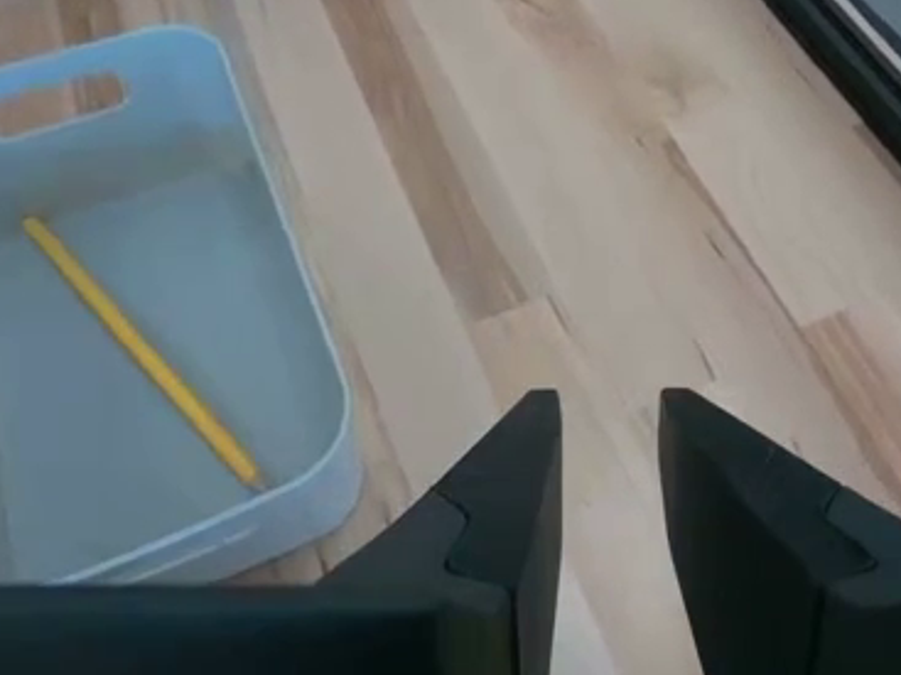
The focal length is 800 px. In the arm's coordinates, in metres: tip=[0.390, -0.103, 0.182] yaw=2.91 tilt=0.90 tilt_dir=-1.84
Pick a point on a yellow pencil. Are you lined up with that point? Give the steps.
Yellow pencil: at (141, 352)
Going straight down, the gripper lands at: (535, 622)
Offset right in the image ≈ -0.159 m
Offset up in the image ≈ 0.098 m
Image right, in the arm's axes = (cos(yaw), sin(yaw)) = (cos(2.91), sin(2.91)) = (-0.973, 0.230)
Image up, in the arm's axes = (-sin(yaw), cos(yaw)) = (-0.230, -0.973)
Move = offset right * image right + offset up * image up = -0.159 * (-0.973, 0.230) + 0.098 * (-0.230, -0.973) = (0.132, -0.132) m
Goal = tip + move = (0.390, -0.103) + (0.132, -0.132) = (0.522, -0.235) m
Distance to move = sqrt(0.132^2 + (-0.132)^2) = 0.187 m
Lined up (within 0.02 m)? 0.187 >= 0.02, so no
